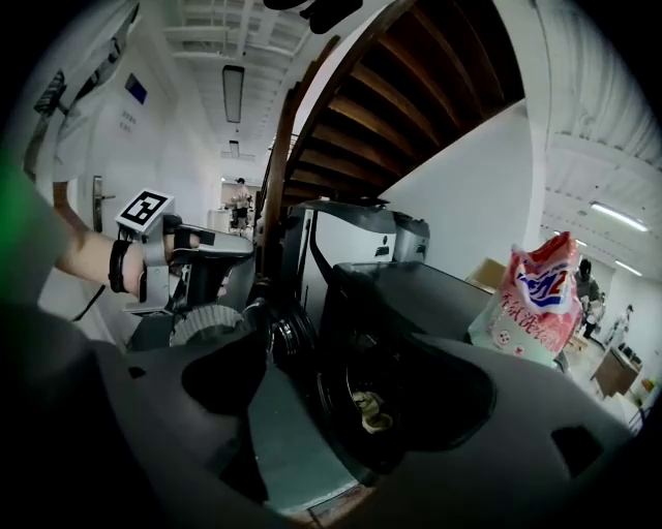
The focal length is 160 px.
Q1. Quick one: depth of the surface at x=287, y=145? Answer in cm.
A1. about 130.7 cm

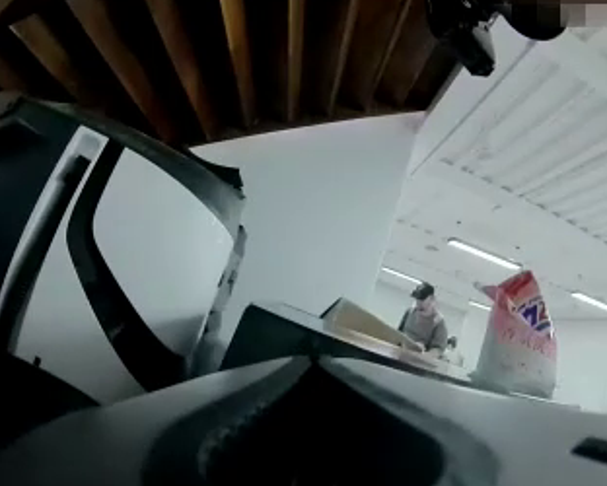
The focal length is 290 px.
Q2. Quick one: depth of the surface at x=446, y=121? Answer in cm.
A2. about 177.9 cm

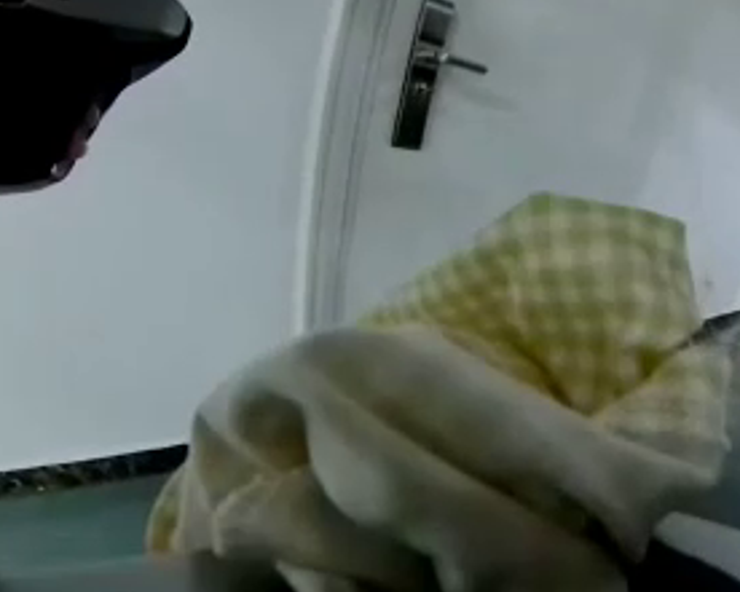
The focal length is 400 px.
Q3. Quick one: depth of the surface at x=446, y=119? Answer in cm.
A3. about 87.4 cm

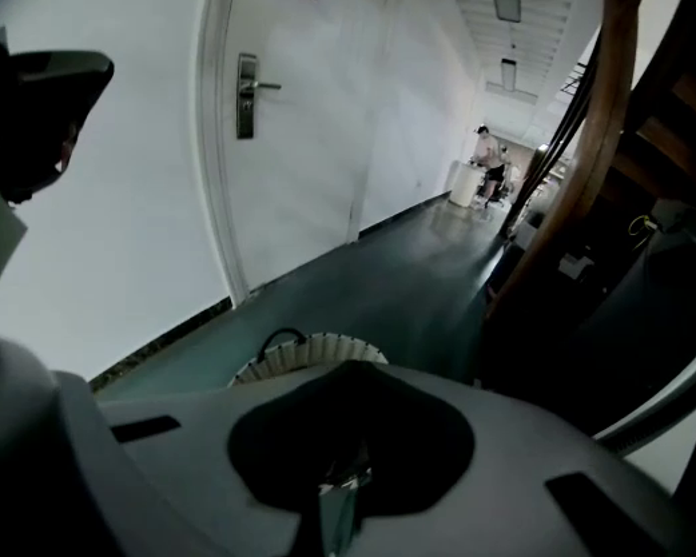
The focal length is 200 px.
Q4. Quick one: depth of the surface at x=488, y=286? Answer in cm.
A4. about 131.7 cm

